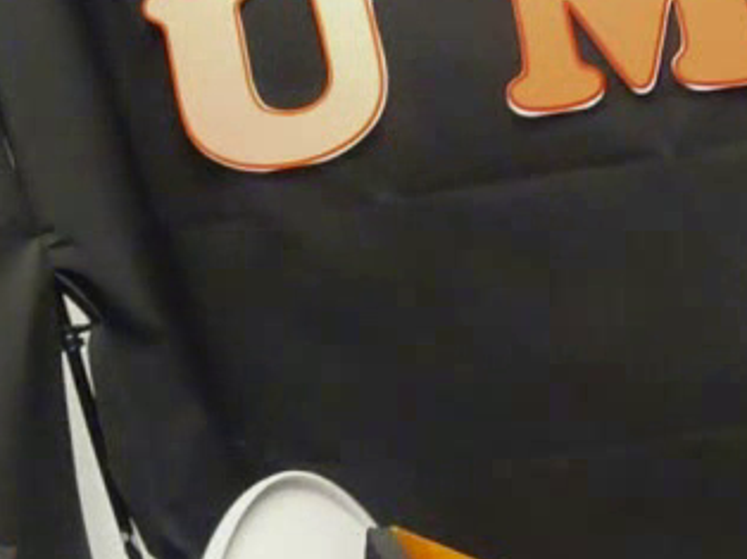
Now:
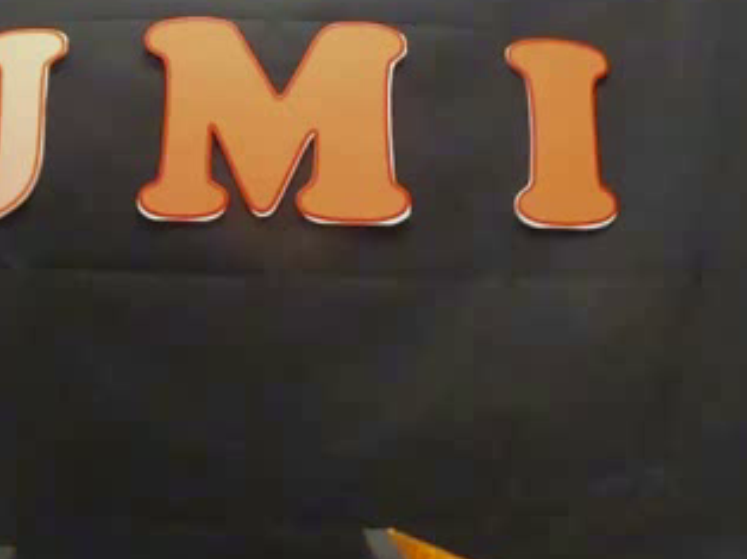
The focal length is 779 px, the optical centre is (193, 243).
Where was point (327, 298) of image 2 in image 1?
[717, 172]
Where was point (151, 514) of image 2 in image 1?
[582, 447]
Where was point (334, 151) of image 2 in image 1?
[696, 10]
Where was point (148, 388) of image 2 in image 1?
[565, 310]
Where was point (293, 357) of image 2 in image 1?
[709, 250]
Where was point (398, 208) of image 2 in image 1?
out of view
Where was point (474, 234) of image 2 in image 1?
out of view
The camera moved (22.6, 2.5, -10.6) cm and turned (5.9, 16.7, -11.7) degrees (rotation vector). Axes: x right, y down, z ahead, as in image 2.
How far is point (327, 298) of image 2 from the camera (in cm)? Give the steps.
Same point in image 1: (717, 172)
Lens distortion: too large to triangulate
Depth: about 109.0 cm
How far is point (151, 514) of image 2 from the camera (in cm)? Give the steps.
Same point in image 1: (582, 447)
Lens distortion: too large to triangulate
Depth: about 110.8 cm
